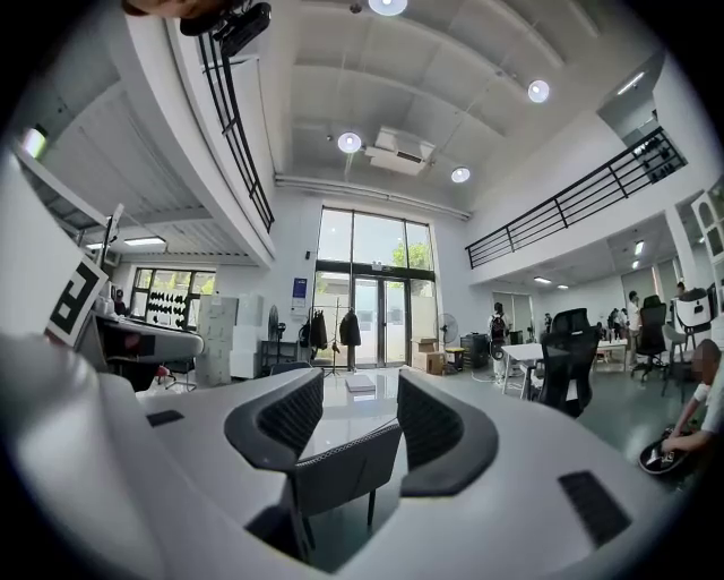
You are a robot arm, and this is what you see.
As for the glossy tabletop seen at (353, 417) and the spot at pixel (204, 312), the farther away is the spot at pixel (204, 312).
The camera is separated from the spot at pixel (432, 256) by 521cm.
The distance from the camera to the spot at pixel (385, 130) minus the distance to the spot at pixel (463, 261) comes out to -212cm.
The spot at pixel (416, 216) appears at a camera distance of 522cm.
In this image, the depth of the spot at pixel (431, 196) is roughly 525cm.
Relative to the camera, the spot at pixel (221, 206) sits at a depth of 155cm.
